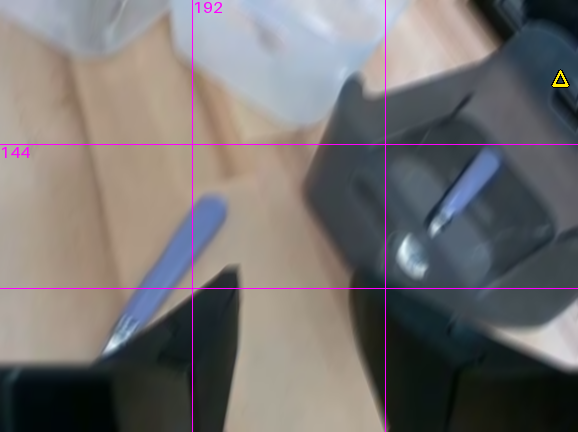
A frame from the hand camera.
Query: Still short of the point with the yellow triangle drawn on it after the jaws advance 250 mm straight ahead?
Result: No.
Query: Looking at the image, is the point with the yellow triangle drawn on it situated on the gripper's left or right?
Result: Right.
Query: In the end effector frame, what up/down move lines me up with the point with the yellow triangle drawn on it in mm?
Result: 49 mm up.
